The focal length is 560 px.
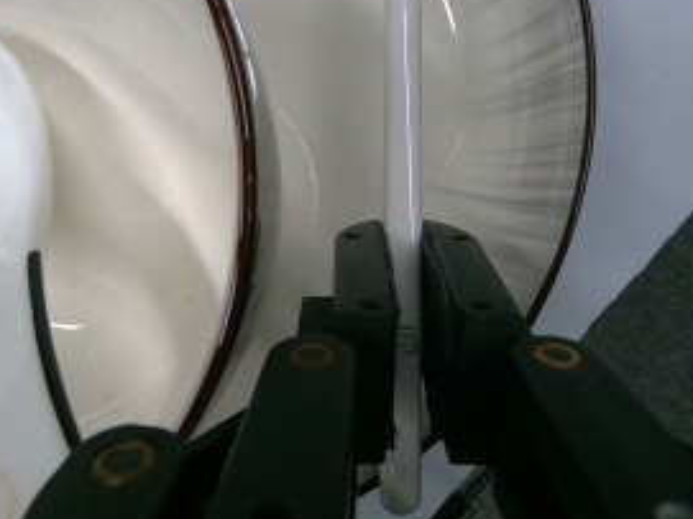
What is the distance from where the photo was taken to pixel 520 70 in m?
0.11

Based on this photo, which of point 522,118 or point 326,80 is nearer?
point 522,118

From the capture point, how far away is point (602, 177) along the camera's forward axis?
13.6 centimetres

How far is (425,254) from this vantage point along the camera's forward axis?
9.5cm

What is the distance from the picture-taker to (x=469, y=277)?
0.09 metres

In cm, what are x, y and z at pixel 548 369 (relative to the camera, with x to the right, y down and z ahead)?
(2.5, 1.4, 6.8)

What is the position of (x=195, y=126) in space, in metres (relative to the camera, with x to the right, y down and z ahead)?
(-0.037, -0.033, 0.138)

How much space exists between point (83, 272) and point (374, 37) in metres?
0.10

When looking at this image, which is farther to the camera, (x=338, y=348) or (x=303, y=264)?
(x=303, y=264)

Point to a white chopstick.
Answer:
(402, 108)

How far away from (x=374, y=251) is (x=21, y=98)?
3.76 inches

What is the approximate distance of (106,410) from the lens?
0.14 meters

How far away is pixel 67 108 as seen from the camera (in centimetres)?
13.8

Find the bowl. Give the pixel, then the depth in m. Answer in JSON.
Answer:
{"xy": [144, 83], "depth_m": 0.137}

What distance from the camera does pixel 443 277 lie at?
87mm

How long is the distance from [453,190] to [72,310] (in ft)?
0.33

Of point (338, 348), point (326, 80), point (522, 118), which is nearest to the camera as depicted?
point (338, 348)

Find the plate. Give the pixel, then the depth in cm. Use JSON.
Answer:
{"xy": [528, 108], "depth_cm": 11.5}

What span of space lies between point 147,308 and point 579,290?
0.11 meters

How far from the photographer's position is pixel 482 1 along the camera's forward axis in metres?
0.12
